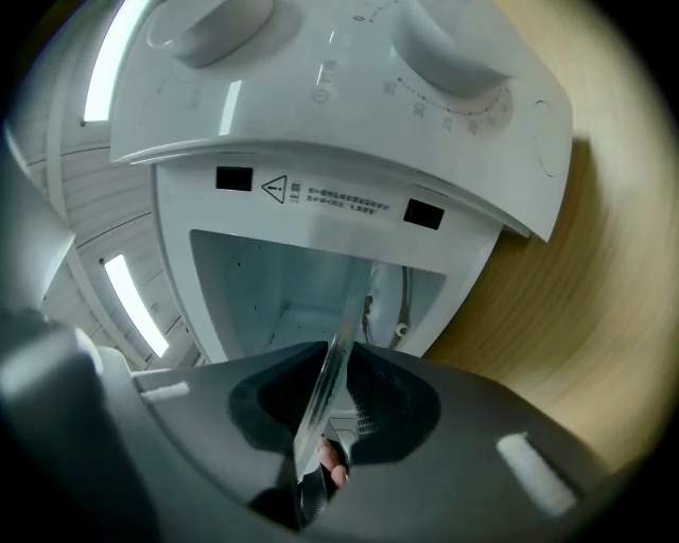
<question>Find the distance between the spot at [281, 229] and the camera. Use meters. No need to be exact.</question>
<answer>0.08</answer>
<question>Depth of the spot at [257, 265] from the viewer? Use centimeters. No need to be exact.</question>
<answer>26</answer>
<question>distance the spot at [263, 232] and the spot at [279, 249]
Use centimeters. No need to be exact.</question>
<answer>27</answer>
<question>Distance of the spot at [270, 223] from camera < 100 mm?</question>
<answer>Yes</answer>
